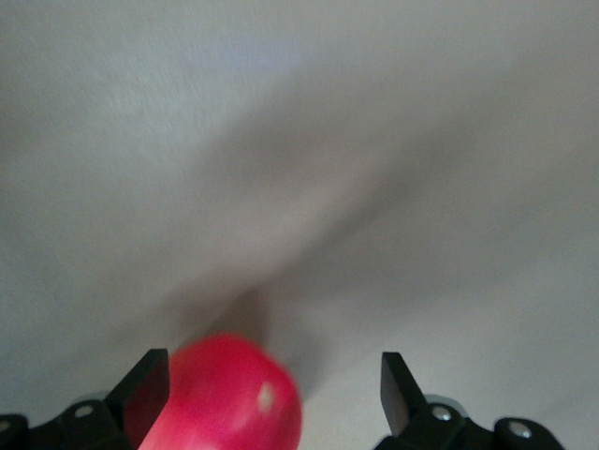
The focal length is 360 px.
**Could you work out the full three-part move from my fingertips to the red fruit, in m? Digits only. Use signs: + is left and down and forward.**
[0.020, 0.018, -0.004]

